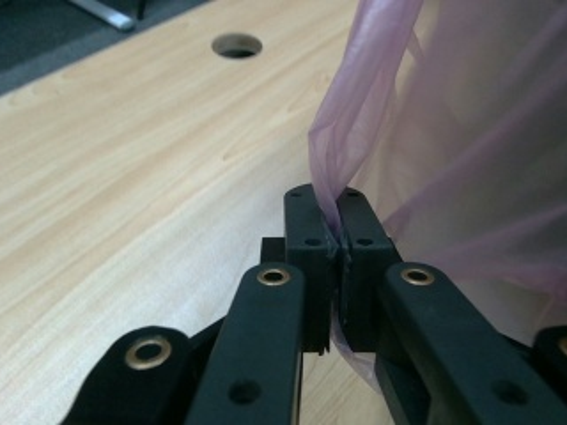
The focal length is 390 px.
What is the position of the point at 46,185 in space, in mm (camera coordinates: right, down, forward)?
(-156, -18, 256)

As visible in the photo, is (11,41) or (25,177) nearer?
(25,177)

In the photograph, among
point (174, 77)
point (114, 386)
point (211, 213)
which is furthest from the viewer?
point (174, 77)

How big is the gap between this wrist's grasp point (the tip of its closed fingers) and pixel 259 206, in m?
0.14

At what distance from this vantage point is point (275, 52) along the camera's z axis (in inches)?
14.84

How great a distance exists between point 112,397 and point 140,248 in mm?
190

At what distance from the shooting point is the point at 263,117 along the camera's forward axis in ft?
1.03

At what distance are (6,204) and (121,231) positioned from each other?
0.08 meters

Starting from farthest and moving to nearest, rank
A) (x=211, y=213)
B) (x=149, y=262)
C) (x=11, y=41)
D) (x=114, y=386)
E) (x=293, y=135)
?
(x=11, y=41), (x=293, y=135), (x=211, y=213), (x=149, y=262), (x=114, y=386)

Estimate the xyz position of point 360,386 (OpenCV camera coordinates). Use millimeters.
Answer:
(38, 86, 188)

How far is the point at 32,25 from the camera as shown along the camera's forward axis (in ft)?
5.18

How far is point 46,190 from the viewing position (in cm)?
25.3

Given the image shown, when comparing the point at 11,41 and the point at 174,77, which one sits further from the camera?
the point at 11,41

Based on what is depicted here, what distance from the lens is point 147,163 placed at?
10.75 inches

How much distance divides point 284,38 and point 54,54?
56.89 inches

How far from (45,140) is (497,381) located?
316 mm

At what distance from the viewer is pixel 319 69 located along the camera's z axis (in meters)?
0.36

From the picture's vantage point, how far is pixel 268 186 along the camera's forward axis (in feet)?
0.88

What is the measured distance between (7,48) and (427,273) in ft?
6.13

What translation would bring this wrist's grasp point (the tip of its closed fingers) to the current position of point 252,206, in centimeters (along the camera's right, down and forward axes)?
(-3.2, -1.2, 14.1)

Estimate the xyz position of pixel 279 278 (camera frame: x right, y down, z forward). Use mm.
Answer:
(-1, 13, 76)

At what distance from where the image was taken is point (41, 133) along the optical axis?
0.29 meters

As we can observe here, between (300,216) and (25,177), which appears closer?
(300,216)

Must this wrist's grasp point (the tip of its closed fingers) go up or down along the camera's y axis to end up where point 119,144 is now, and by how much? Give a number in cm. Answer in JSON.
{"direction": "up", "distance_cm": 5.7}

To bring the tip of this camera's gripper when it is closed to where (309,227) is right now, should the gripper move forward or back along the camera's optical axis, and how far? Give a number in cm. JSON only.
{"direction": "back", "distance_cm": 1.9}

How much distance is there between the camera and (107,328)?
0.20m
